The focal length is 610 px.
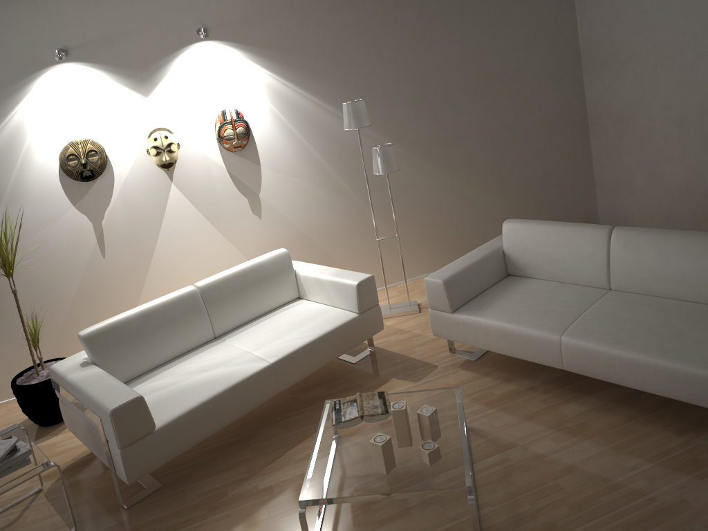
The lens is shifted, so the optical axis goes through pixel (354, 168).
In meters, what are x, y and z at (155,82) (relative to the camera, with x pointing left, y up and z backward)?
(1.46, 0.64, -4.47)

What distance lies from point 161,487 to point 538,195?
156 inches

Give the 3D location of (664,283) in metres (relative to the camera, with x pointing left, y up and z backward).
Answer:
(-1.67, -0.62, -3.27)

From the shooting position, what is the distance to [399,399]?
9.96 ft

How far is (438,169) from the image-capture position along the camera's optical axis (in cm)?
529

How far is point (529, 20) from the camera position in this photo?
213 inches

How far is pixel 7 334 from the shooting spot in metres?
4.33

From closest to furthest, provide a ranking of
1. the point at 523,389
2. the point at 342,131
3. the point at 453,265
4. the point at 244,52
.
1. the point at 523,389
2. the point at 453,265
3. the point at 244,52
4. the point at 342,131

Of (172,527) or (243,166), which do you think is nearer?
(172,527)

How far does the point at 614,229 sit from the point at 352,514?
2.09m

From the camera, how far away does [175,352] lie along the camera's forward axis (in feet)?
11.9

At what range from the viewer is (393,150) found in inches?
175

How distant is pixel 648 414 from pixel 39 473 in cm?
289

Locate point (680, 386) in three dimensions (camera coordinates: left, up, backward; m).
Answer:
(-1.46, -0.97, -2.70)

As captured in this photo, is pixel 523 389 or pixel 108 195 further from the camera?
pixel 108 195

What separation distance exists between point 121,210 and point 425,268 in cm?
257

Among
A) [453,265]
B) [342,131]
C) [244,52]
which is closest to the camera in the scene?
[453,265]

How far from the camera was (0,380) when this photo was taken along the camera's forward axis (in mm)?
4346

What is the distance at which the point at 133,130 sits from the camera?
446 centimetres

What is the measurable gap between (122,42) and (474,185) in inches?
123

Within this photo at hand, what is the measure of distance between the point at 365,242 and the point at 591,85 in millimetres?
2558

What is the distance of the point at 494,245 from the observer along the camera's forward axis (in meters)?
4.06

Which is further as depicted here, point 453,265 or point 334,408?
point 453,265
